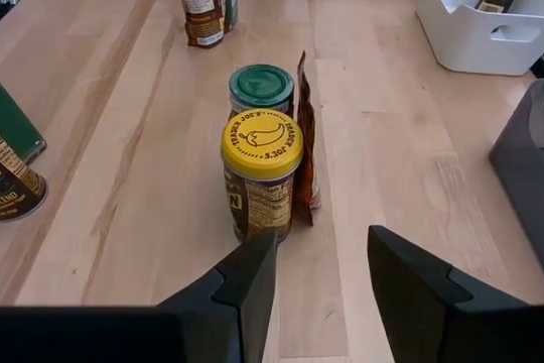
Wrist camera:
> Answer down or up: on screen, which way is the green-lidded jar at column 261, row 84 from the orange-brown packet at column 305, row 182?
up
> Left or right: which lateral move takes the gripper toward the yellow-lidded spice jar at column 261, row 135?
left
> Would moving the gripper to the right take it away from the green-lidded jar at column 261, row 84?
yes
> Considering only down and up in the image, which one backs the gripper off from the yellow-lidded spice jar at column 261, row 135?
down
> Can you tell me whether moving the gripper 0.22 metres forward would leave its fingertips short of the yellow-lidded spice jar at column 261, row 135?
no
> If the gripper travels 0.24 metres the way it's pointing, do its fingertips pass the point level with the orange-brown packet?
yes
